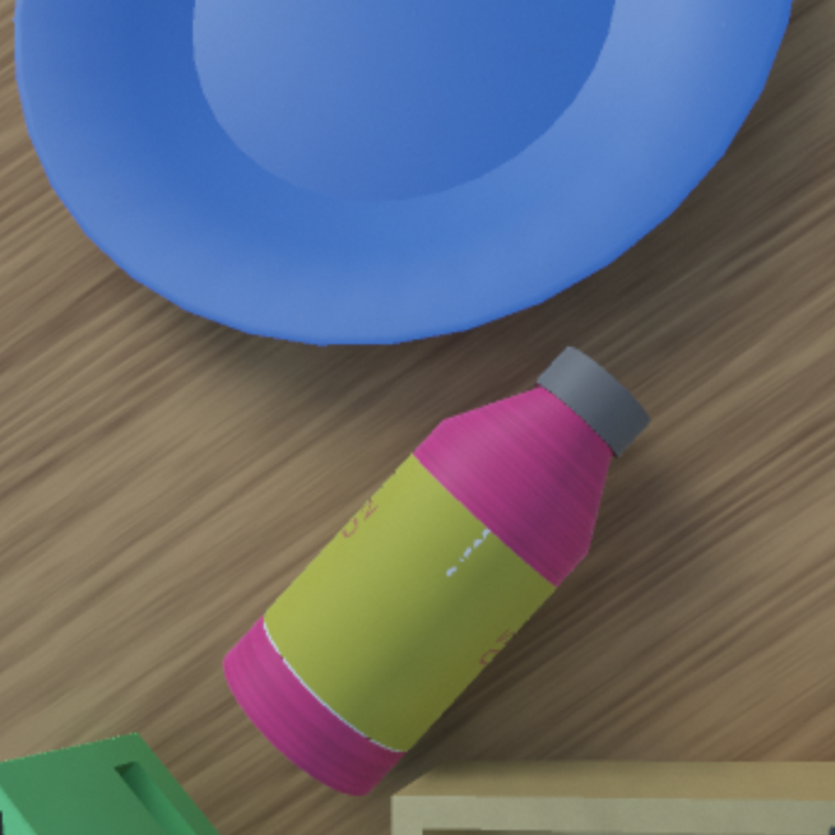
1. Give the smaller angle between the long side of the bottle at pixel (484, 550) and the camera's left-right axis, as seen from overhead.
approximately 46°
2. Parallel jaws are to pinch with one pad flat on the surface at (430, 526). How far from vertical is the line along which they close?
approximately 8°
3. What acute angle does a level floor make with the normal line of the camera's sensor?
approximately 71°
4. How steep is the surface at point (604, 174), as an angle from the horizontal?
approximately 24°
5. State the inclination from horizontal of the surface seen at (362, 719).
approximately 36°
